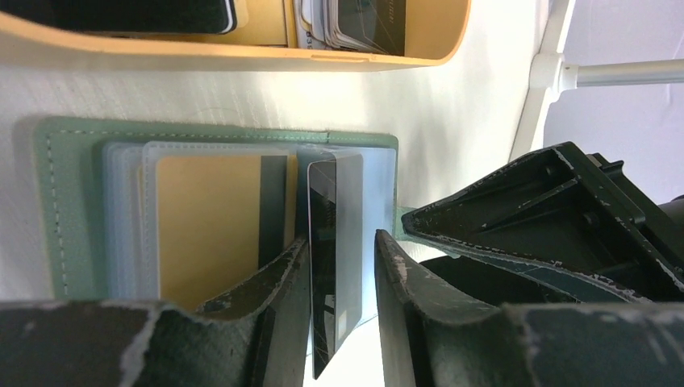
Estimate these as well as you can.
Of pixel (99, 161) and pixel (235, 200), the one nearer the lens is pixel (99, 161).
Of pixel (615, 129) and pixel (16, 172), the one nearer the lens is pixel (16, 172).
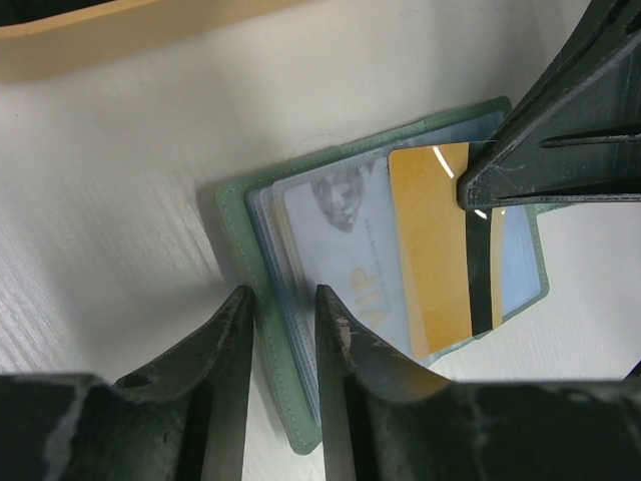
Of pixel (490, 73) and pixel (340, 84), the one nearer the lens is pixel (340, 84).
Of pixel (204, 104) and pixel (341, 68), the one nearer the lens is pixel (204, 104).
